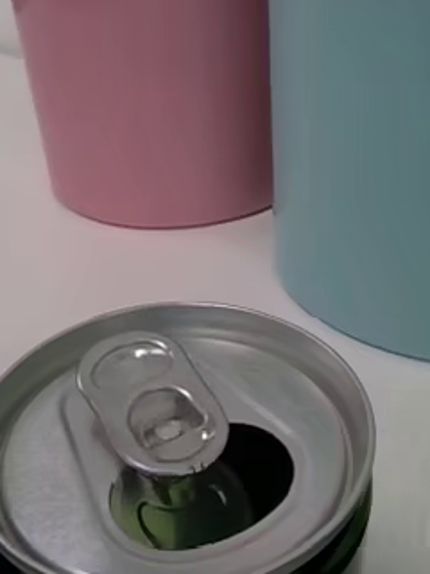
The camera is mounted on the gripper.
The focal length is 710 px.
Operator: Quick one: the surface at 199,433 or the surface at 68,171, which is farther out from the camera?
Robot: surface at 68,171
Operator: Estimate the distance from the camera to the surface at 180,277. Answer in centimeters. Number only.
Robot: 31.1
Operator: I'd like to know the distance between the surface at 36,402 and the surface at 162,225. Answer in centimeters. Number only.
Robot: 25.2
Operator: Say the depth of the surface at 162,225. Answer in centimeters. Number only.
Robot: 34.5
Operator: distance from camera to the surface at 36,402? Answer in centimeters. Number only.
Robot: 9.6
